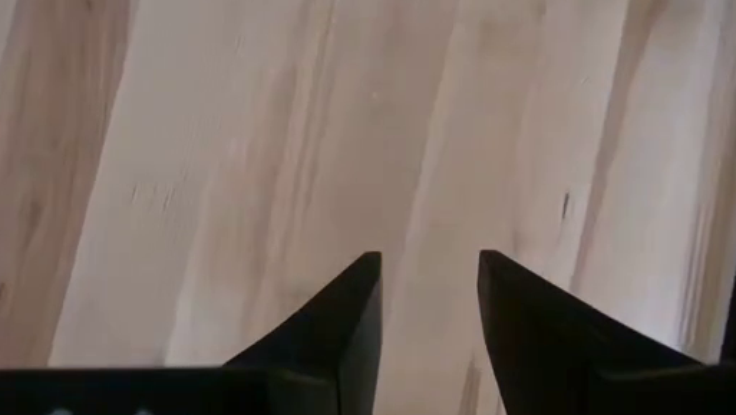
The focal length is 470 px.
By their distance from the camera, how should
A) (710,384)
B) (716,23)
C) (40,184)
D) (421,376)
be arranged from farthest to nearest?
1. (716,23)
2. (421,376)
3. (40,184)
4. (710,384)

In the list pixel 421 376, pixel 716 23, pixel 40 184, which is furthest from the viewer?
pixel 716 23

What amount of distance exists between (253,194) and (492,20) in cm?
14.1

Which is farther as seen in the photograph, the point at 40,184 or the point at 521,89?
the point at 521,89

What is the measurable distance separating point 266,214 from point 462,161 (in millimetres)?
95

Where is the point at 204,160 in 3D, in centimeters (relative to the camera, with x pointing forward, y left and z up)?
(20.4, 7.0, 2.1)

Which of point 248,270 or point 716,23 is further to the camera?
point 716,23

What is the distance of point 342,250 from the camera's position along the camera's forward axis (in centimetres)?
21.4

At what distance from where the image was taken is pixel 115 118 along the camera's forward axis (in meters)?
0.20

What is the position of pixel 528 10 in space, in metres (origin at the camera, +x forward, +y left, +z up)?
(0.225, -0.080, 0.098)

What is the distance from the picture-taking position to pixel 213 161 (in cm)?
20.4

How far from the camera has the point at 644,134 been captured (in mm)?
236

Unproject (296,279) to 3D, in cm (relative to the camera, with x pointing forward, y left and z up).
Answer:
(21.1, 3.2, -3.2)

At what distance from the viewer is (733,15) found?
0.797 ft

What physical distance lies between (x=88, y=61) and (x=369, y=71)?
11.8cm

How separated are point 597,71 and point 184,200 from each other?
21.0 centimetres

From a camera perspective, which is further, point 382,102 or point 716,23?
point 716,23

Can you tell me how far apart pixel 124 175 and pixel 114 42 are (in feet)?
0.18

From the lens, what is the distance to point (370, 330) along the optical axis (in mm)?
82

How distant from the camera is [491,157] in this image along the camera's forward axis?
223 mm

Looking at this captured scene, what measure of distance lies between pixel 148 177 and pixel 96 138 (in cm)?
2.6

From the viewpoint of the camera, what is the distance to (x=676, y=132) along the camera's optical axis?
0.783 feet

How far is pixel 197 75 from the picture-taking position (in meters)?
0.20
